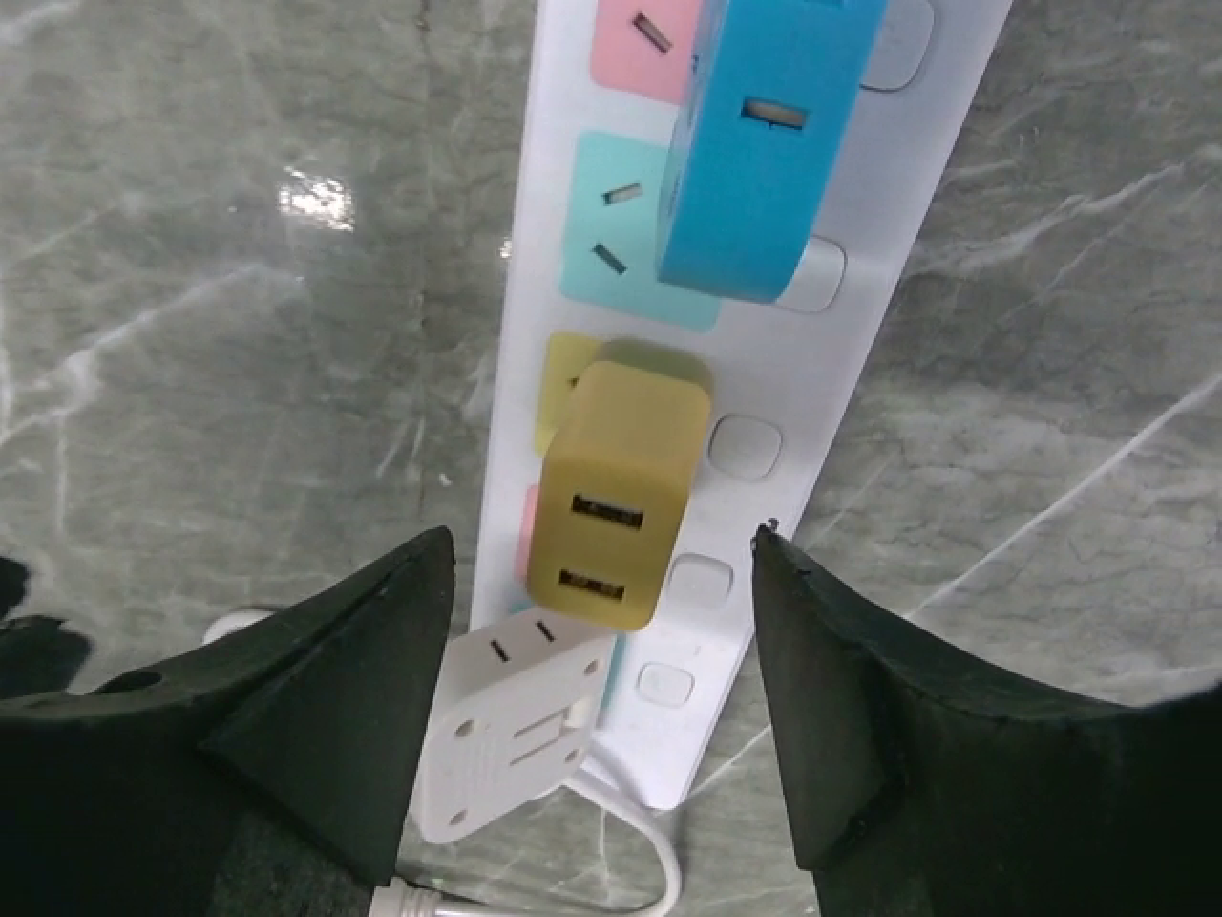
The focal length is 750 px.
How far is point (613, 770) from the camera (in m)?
0.24
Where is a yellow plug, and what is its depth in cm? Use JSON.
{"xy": [611, 497], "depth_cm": 12.8}
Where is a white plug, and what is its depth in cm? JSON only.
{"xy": [506, 734], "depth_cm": 18.5}
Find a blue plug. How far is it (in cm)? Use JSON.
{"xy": [772, 134], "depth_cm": 8.2}
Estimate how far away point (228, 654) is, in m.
0.09
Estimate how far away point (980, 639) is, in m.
0.23
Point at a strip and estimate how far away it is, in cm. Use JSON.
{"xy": [852, 344], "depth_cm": 15.3}
